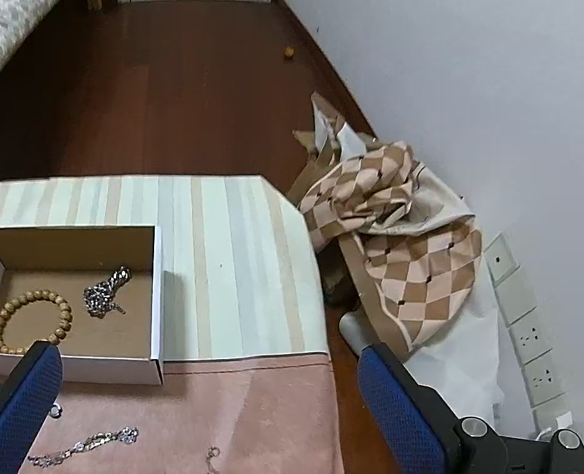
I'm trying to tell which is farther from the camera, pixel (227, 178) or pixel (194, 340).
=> pixel (227, 178)
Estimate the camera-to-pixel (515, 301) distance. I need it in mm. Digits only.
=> 661
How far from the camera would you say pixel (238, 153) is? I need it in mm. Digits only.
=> 1119
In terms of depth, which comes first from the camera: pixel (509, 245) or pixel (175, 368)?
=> pixel (175, 368)
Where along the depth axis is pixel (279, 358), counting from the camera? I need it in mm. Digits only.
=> 325
